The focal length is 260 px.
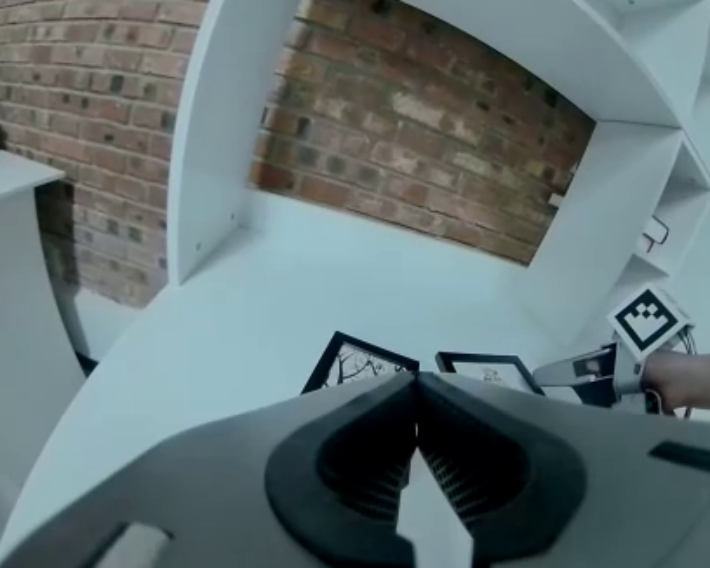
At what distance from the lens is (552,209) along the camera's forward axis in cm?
59.6

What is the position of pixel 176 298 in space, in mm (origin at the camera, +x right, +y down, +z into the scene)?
(-226, 24, 319)

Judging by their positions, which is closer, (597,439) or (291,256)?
(597,439)

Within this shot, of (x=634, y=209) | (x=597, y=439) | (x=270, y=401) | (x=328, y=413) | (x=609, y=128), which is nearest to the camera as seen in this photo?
(x=597, y=439)

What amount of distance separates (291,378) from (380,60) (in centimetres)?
57.9

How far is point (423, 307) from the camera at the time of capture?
462 mm

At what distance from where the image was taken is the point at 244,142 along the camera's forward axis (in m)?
0.403

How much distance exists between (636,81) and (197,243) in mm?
721

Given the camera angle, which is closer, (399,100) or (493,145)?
(399,100)

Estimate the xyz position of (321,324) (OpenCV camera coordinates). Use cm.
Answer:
(-4.6, 5.5, 36.1)

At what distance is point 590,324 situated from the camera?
0.593 meters

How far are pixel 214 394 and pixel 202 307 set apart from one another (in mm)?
125

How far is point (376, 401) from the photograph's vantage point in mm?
86

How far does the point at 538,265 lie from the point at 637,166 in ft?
1.092

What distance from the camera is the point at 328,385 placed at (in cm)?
27.2

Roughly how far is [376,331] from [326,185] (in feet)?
1.173

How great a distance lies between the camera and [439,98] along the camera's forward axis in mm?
462

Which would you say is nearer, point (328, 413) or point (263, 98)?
point (328, 413)

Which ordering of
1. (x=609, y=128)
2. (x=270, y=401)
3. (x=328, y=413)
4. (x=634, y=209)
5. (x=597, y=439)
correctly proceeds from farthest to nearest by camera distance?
1. (x=609, y=128)
2. (x=634, y=209)
3. (x=270, y=401)
4. (x=328, y=413)
5. (x=597, y=439)

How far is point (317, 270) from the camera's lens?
0.472 m

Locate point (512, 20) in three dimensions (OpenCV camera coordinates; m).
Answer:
(0.224, -0.403, 0.236)

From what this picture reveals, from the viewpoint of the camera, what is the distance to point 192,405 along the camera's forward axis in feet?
0.731

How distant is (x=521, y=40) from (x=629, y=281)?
681 mm
